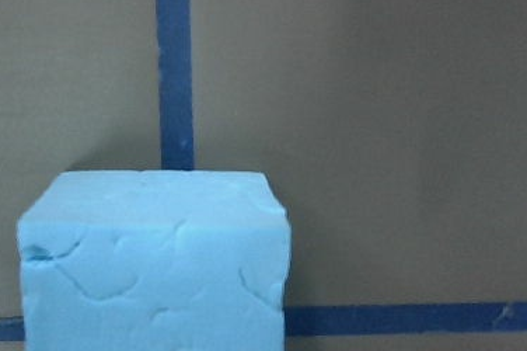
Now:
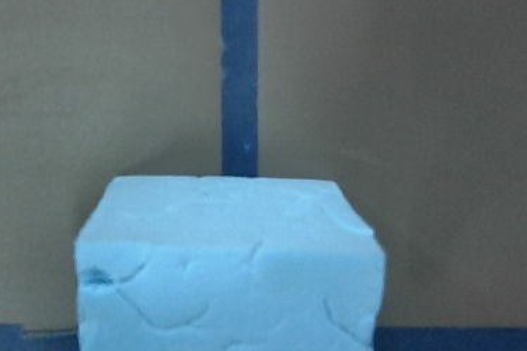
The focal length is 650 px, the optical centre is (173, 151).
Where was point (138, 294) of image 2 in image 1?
[74, 268]
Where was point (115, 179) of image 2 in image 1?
[62, 173]
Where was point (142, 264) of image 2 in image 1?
[77, 241]
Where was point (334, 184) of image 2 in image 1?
[262, 175]
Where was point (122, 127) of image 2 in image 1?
[69, 125]
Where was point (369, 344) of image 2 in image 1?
[279, 307]
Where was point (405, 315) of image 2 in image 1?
[331, 294]
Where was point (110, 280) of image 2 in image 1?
[49, 256]
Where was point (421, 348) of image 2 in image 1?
[346, 325]
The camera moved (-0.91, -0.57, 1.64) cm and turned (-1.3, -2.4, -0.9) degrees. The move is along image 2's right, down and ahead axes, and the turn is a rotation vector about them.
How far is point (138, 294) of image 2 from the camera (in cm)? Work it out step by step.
Match in image 1: (74, 268)
Lens distortion: small
Without the rotation = (74, 268) rotated by (1.3, 2.4, 0.9) degrees = (100, 251)
Shift in y = 251 - 294 = -43 px
Pixels from centre = 251 - 151 = 100 px
Depth = (focal length × move down - pixels from centre × move ahead) / shift = (650 × (-0.57) - 100 × 1.64) / (-43) = (-370.5 - 164) / (-43) = -534.5 / (-43) = 12.4 cm
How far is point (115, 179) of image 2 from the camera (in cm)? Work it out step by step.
Match in image 1: (62, 173)
Lens distortion: small
Without the rotation = (62, 173) rotated by (1.3, 2.4, 0.9) degrees = (90, 157)
Shift in x = 90 - 115 = -25 px
Pixels from centre = 90 - 173 = -83 px
Depth = (focal length × move right - pixels from centre × move ahead) / shift = (650 × (-0.91) - (-83) × 1.64) / (-25) = (-591.5 - (-136.12)) / (-25) = -455.38 / (-25) = 18.2 cm
